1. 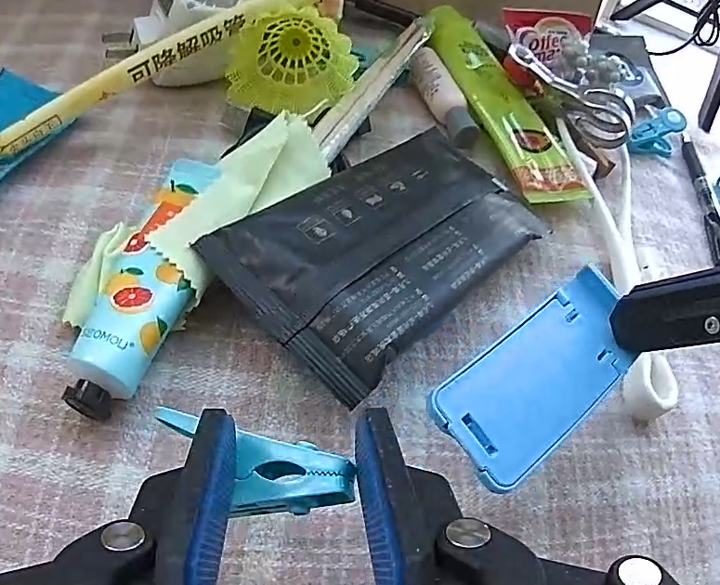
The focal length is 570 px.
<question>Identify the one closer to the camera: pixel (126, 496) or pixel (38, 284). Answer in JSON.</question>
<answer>{"value": "pixel (126, 496)"}</answer>
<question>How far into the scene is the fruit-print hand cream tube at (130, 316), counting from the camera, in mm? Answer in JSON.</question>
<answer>{"value_mm": 173}</answer>
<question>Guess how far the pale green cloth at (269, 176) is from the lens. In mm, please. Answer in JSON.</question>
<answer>{"value_mm": 223}</answer>
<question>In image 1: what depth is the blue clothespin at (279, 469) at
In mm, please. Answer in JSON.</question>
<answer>{"value_mm": 119}</answer>
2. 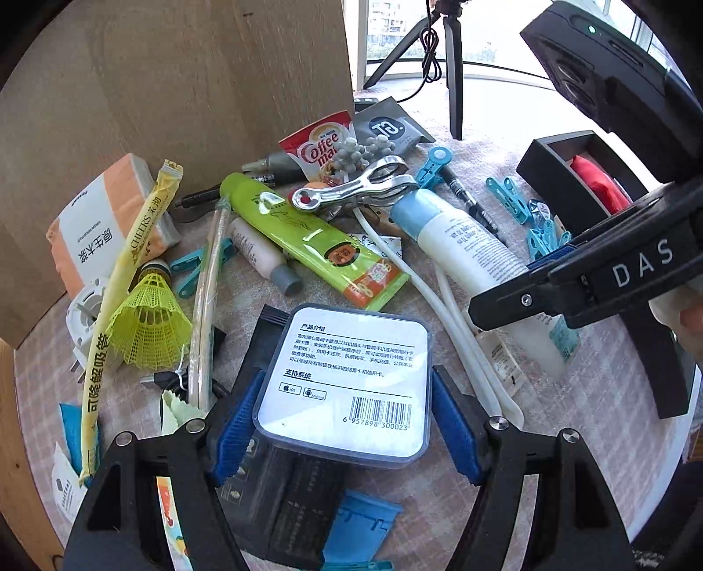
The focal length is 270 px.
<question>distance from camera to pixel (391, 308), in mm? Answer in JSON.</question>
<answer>{"value_mm": 171}</answer>
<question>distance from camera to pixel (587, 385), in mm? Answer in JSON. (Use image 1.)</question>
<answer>{"value_mm": 154}</answer>
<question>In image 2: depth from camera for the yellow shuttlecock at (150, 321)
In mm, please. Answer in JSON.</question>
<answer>{"value_mm": 158}</answer>
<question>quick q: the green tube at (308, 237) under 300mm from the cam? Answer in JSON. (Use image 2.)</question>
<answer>{"value": true}</answer>
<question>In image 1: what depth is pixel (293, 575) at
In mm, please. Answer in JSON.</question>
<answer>{"value_mm": 159}</answer>
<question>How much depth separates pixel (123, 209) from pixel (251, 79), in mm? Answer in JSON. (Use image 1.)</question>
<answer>{"value_mm": 35}</answer>
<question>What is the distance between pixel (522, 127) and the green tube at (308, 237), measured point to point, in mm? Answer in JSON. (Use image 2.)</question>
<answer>{"value_mm": 392}</answer>
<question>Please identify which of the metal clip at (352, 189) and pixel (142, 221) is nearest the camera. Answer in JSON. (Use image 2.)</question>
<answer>{"value": "pixel (142, 221)"}</answer>
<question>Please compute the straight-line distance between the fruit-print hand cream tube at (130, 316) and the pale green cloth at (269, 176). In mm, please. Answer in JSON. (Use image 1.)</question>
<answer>{"value_mm": 83}</answer>
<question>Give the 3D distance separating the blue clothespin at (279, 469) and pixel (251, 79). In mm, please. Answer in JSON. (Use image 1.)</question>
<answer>{"value_mm": 202}</answer>
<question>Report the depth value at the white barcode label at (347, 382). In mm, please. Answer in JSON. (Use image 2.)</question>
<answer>{"value_mm": 103}</answer>
